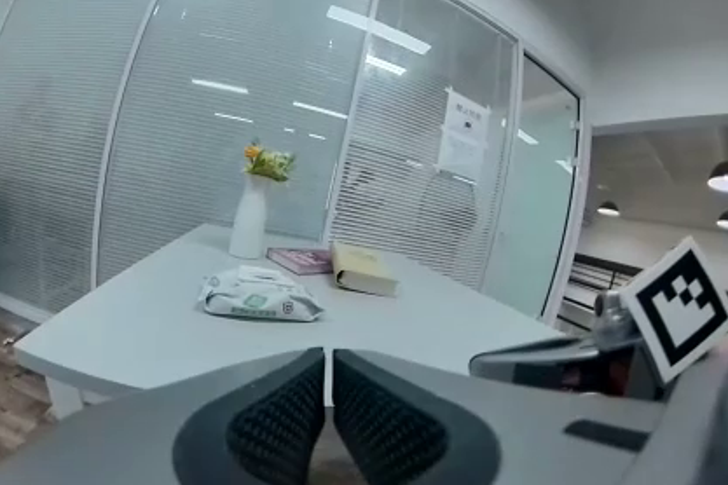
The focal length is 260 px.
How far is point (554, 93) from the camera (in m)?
1.663
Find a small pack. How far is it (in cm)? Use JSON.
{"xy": [262, 292], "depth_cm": 39.8}
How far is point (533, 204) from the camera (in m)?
1.668
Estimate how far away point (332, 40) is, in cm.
117.9
